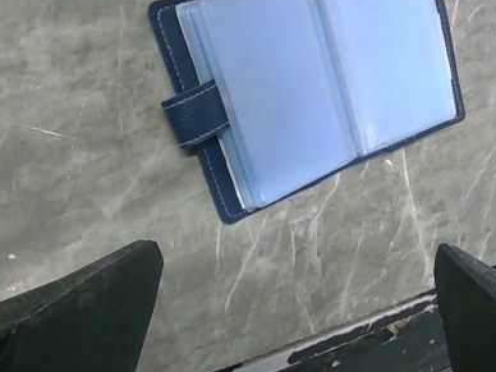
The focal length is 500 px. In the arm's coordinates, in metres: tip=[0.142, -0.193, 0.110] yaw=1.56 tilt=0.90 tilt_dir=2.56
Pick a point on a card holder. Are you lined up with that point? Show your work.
Card holder: pixel (310, 69)
Spot straight below the gripper: (197, 207)
Error right in the picture ≈ 0.052 m
Error up in the picture ≈ 0.065 m
Picture right, in the arm's axes = (cos(yaw), sin(yaw)) = (cos(1.56), sin(1.56)) = (0.011, 1.000)
Picture up, in the arm's axes = (-sin(yaw), cos(yaw)) = (-1.000, 0.011)
Move = error right × picture right + error up × picture up = 0.052 × (0.011, 1.000) + 0.065 × (-1.000, 0.011) = (-0.064, 0.053) m
Target = tip + move = (0.142, -0.193) + (-0.064, 0.053) = (0.078, -0.140) m
Distance to move = √((-0.064)² + 0.053²) = 0.083 m
Lined up (within 0.02 m)? 0.083 ≥ 0.02, so no
